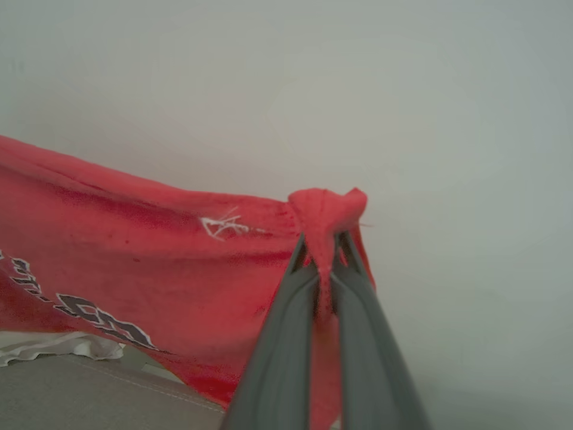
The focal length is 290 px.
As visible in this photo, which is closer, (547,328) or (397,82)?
(397,82)

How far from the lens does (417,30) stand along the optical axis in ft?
0.677

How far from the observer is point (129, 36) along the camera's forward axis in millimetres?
278

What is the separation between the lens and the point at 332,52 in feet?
0.761

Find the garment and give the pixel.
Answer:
(120, 257)

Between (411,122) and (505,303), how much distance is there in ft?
0.728

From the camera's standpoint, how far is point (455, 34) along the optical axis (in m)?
0.199

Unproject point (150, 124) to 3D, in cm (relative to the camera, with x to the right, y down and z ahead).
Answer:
(-13.9, -9.3, 31.5)

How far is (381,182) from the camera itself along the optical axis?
269mm

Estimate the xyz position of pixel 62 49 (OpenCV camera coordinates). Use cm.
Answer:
(-22.3, -16.5, 30.6)

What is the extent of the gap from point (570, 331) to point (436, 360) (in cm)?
15.1

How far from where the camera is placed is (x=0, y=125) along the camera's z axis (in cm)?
38.4

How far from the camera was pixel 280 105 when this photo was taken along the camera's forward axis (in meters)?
0.265

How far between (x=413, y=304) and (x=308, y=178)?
7.40 inches

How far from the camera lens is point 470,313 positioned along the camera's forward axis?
30.5cm

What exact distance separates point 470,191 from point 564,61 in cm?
11.6

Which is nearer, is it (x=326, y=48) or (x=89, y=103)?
(x=326, y=48)

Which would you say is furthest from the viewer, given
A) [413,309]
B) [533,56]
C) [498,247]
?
[413,309]
